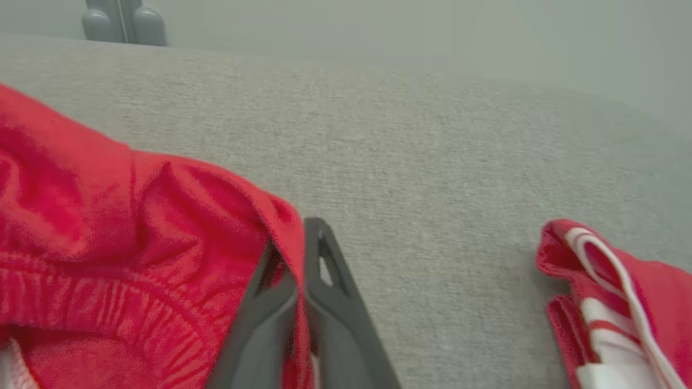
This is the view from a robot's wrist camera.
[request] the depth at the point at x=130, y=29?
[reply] About 56.7cm
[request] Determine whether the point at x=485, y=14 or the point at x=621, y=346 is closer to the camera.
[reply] The point at x=621, y=346
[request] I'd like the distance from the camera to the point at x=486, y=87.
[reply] About 31.0cm
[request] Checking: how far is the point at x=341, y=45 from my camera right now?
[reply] About 61.6cm
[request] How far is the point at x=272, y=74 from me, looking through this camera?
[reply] About 27.4cm
